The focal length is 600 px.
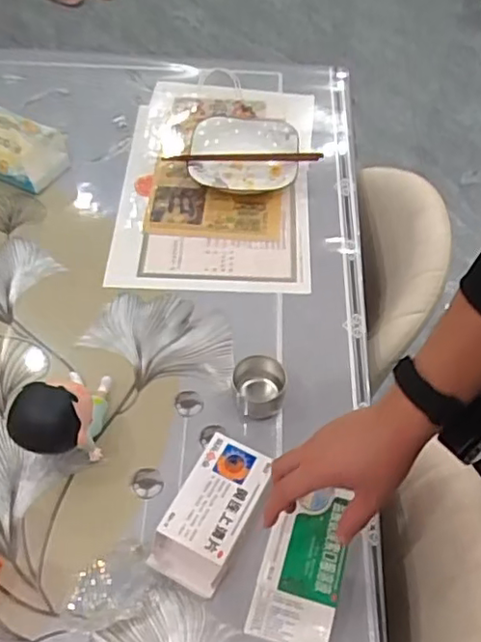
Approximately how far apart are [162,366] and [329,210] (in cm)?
40.7

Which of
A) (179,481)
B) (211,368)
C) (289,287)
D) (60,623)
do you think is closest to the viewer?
(60,623)

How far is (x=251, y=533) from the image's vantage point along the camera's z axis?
64.1 centimetres

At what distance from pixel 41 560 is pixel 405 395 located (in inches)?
16.86

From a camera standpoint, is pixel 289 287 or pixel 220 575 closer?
pixel 220 575

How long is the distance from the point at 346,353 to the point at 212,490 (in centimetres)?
26.6

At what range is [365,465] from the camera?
0.519 metres

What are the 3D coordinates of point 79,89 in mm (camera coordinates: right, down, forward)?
(-308, -443, 1185)

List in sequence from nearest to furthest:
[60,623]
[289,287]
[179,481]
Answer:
[60,623]
[179,481]
[289,287]

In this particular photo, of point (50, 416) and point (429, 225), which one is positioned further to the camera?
point (429, 225)

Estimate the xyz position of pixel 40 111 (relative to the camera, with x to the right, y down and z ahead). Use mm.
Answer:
(-366, -384, 1139)

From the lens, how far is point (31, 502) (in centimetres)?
68.4

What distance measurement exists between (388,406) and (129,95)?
0.881 meters

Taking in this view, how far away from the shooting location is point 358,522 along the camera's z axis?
0.535 m

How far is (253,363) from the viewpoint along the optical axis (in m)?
0.755

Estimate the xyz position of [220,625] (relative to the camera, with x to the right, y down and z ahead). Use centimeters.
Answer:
(-2.1, 31.2, 61.0)

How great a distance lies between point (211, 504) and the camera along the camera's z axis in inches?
25.71

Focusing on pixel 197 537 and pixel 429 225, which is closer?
pixel 197 537

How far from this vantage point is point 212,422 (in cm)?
74.6

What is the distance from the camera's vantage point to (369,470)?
520mm

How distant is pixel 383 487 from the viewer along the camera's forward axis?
0.524 metres

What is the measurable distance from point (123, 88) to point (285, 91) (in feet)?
1.017

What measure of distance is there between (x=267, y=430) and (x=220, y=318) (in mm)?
181
